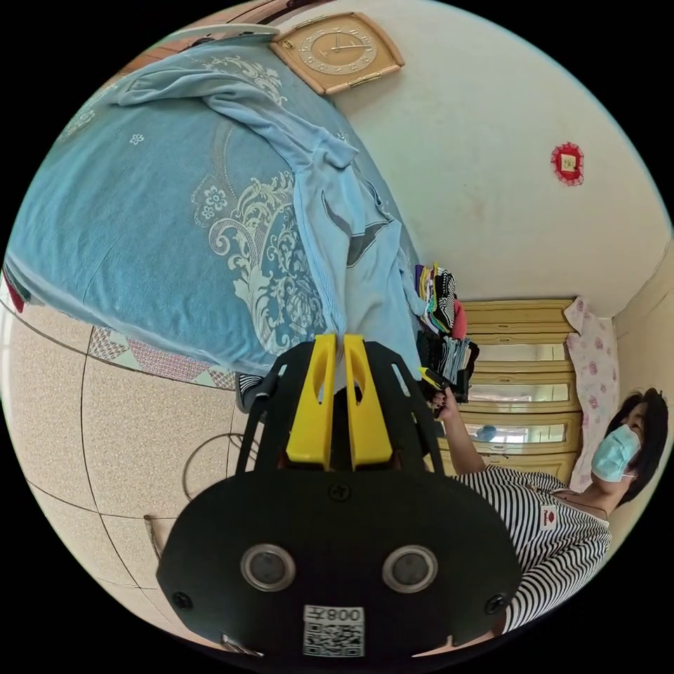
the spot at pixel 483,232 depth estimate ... 37 inches.
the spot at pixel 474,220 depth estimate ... 35 inches.
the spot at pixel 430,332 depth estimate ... 49 inches.
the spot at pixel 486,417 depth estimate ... 56 inches.
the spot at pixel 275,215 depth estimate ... 12 inches.
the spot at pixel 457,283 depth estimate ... 61 inches.
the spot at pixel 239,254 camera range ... 10 inches.
